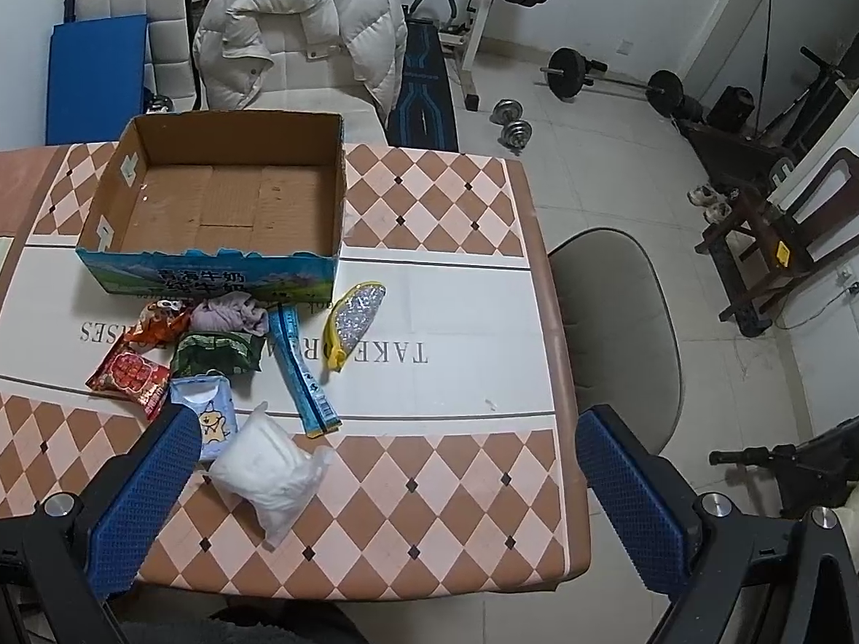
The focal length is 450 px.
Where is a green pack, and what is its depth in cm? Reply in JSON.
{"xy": [213, 352], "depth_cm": 46.5}
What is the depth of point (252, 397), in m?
0.490
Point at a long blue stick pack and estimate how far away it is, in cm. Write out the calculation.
Pixel: (297, 370)
Edges: (275, 309), (325, 433)
Apparent span = sqrt((325 - 275)**2 + (433 - 309)**2) = 134 px
Actual span ~ 15.5 cm
Distance from the camera = focal length * actual span / apparent span = 450 * 15.5 / 134 = 52.1 cm
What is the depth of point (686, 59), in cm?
210.3
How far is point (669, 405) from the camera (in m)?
0.429
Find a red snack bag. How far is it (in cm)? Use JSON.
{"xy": [130, 372], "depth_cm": 44.7}
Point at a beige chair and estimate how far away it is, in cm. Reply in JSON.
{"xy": [618, 323], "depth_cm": 53.4}
